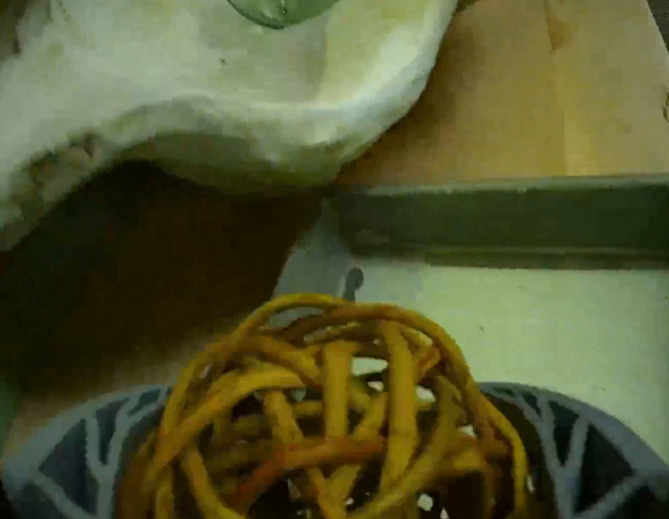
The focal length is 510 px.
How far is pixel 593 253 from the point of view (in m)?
0.23

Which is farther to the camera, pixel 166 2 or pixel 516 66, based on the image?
pixel 166 2

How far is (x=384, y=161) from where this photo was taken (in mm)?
325

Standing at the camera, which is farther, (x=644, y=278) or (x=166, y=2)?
(x=166, y=2)

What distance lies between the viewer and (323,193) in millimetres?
267

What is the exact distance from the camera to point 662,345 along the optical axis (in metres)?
0.20

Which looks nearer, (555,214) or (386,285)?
(555,214)

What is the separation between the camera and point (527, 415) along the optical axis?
94mm

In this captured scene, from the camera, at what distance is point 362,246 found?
0.946 feet

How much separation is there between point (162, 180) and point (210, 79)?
0.12 metres

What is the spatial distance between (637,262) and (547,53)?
16.9cm

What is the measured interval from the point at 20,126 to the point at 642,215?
291 millimetres

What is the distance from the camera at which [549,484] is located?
0.08 metres

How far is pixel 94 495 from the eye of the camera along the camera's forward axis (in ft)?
0.25

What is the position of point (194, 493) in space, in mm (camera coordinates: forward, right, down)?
(79, -22, 38)

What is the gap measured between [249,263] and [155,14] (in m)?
0.20

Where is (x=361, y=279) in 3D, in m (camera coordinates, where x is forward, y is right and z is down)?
(0.283, 0.015, 0.012)

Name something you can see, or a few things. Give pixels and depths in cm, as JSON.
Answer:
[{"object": "ball", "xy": [321, 506], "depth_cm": 7.6}]
